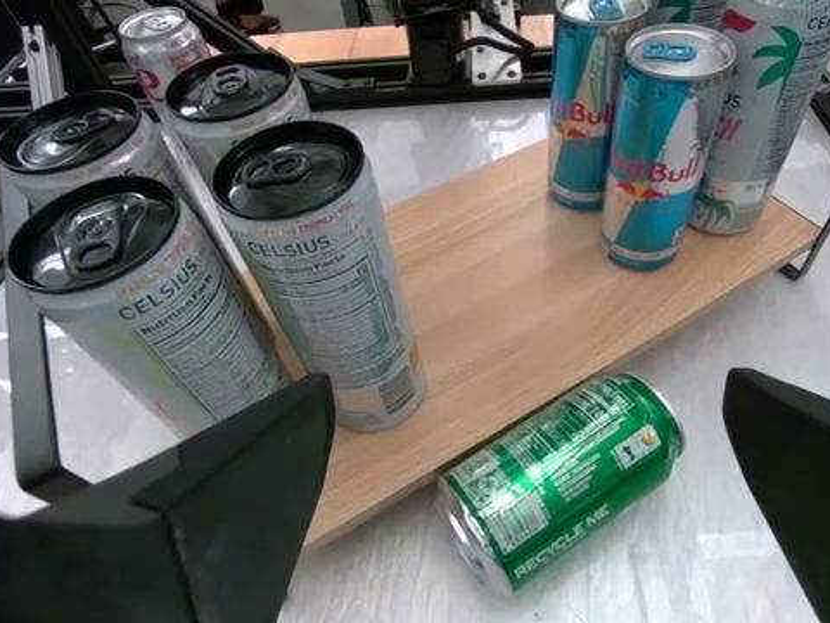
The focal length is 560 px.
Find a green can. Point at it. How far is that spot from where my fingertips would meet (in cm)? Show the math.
Where the fingertips would meet: pixel (524, 405), depth ≈ 10.9 cm
Green can: pixel (564, 476), depth ≈ 25.9 cm
Ahead = object depth − fingertip depth = 25.9 − 10.9 = 15.0 cm
Right of the fingertips ≈ 3.3 cm
Down from the fingertips ≈ 5.9 cm
Straight-line distance = √(ahead² + right² + down²) = √(15.0² + 3.3² + 5.9²) = 16.5 cm
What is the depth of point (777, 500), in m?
0.091
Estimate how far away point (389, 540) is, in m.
0.310
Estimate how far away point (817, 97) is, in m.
0.514
